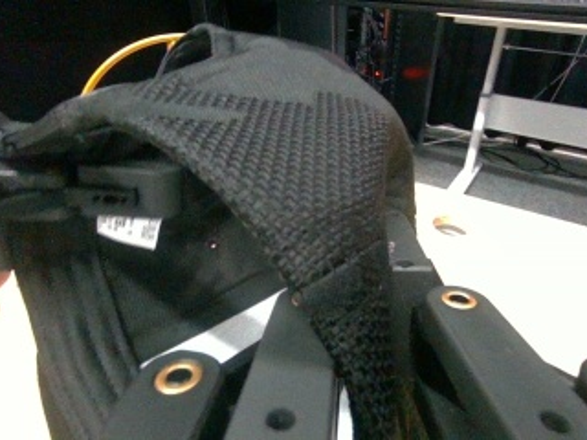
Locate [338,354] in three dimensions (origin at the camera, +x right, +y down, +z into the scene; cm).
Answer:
(0.7, 2.2, 6.5)

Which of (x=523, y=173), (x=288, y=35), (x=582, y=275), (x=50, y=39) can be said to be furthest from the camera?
(x=523, y=173)

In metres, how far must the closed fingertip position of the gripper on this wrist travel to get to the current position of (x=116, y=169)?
0.101

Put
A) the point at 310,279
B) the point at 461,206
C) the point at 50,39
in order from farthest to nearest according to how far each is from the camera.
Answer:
the point at 50,39 → the point at 461,206 → the point at 310,279

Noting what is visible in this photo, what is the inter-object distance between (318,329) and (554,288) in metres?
0.452

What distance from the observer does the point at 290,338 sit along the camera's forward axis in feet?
0.222

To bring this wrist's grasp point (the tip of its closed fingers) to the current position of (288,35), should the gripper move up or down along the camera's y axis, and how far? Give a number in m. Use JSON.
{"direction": "up", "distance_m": 0.726}

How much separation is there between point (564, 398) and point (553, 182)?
208.3cm

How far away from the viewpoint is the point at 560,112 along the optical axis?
4.854 feet

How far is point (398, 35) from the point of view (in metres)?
2.043

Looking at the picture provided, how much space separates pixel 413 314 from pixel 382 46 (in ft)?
7.405

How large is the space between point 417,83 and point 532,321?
64.51 inches

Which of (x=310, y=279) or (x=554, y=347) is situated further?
(x=554, y=347)

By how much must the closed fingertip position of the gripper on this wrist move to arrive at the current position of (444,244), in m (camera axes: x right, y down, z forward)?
(0.171, 0.024, 0.371)

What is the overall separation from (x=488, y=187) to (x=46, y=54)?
1703 mm

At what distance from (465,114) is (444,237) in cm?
190.1

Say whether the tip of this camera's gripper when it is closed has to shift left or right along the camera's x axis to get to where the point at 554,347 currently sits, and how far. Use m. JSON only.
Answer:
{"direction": "right", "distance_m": 0.227}

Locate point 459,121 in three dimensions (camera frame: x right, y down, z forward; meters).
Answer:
(0.931, -0.550, 2.171)

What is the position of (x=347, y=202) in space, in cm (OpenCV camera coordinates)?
(1.0, -0.3, 7.3)

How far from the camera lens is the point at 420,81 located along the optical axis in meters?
1.743

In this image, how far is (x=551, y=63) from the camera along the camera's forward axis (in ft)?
5.675

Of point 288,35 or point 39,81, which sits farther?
point 288,35

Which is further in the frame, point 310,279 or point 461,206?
point 461,206

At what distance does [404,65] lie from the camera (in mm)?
1984

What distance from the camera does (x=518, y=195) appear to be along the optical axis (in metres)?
1.686

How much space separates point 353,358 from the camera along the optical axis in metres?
0.066

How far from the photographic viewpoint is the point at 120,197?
0.163 metres
